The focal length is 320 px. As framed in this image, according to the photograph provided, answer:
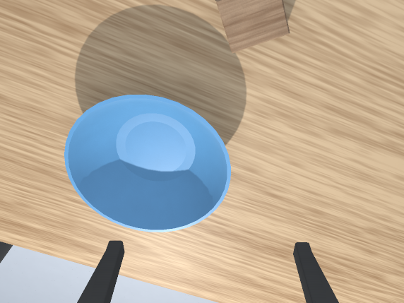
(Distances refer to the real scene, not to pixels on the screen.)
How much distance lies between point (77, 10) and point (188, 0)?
3.24 inches

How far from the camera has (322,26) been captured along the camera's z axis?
23.6cm

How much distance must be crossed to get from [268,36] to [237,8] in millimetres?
29

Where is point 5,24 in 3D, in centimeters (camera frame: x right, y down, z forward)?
(-15.0, -9.6, 24.7)

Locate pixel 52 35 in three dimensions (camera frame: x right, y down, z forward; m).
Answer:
(-0.115, -0.089, 0.250)

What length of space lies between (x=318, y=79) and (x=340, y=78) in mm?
17

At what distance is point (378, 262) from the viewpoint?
36.3 cm

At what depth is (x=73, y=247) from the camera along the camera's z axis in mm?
375

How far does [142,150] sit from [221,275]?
0.631ft

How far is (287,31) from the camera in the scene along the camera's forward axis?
8.66 inches

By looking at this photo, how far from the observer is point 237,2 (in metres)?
0.212

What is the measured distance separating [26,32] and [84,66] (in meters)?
0.047

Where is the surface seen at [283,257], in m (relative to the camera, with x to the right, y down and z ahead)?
(0.093, 0.121, 0.366)

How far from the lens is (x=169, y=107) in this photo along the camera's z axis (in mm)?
259

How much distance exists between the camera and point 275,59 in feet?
0.820

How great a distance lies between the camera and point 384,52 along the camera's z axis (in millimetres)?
243

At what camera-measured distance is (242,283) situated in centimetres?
39.3
